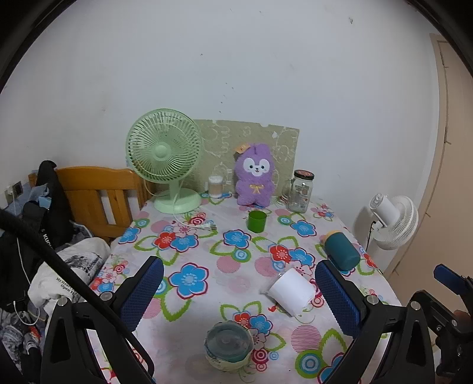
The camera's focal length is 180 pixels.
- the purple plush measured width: 125 millimeters
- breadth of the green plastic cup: 51 millimeters
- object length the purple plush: 217 millimeters
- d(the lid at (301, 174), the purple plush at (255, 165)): 161 millimeters
